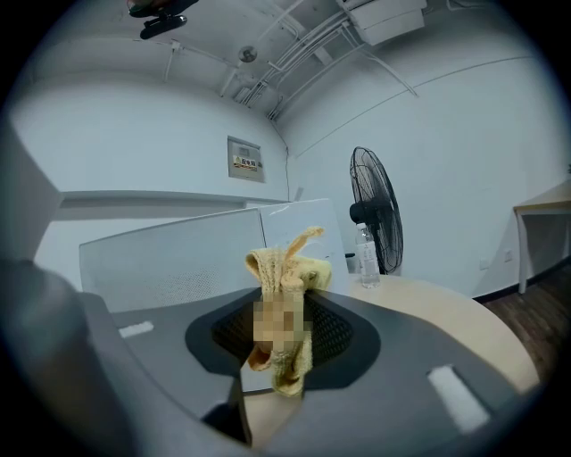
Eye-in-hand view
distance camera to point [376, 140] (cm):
106
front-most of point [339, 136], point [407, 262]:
point [407, 262]
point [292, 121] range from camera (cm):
179
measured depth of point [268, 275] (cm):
9
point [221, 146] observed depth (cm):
120
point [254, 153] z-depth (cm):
155
